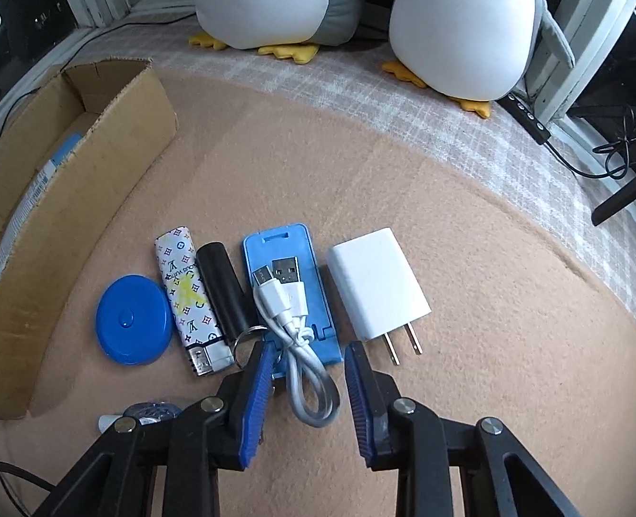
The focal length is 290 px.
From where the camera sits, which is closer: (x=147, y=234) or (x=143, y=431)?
(x=143, y=431)

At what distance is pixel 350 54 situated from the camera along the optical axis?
23.8cm

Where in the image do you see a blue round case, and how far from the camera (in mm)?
[133,320], 131 mm

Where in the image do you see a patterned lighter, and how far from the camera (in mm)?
[190,301], 138 mm

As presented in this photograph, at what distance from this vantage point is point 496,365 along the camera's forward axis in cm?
14.0

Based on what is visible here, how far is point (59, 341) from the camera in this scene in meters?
0.13

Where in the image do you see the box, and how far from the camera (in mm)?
[69, 192], 112 mm

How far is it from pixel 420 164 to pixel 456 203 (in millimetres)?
35

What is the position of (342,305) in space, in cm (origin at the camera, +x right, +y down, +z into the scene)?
(1.2, 2.4, 15.0)

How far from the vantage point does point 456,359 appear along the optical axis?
14.1 centimetres

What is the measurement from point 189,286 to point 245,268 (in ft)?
0.10

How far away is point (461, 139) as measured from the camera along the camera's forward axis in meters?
0.20

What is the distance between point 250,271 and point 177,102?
0.570 feet

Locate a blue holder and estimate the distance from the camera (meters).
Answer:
(317, 298), 0.146 meters

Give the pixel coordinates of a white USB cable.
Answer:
(292, 325)

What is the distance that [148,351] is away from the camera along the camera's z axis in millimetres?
127

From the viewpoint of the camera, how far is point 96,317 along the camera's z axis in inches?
5.12

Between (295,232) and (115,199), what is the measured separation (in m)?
0.12

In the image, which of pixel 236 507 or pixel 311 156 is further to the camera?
pixel 311 156

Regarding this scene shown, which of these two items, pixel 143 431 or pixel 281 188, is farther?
pixel 281 188

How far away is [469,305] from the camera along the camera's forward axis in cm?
15.2

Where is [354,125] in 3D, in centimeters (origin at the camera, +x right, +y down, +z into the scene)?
(2.7, -9.5, 19.4)

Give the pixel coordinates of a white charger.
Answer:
(378, 289)
